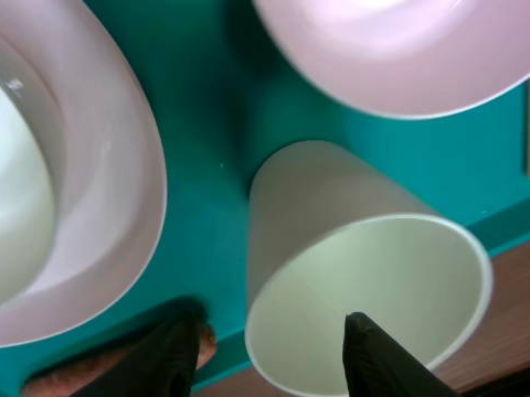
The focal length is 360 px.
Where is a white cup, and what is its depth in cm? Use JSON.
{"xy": [317, 208], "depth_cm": 11.0}
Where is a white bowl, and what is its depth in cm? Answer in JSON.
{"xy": [412, 71], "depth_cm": 13.6}
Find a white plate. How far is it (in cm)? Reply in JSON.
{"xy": [40, 40], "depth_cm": 12.7}
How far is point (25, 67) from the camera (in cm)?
13.1
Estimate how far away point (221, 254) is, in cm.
19.3
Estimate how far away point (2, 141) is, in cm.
14.4
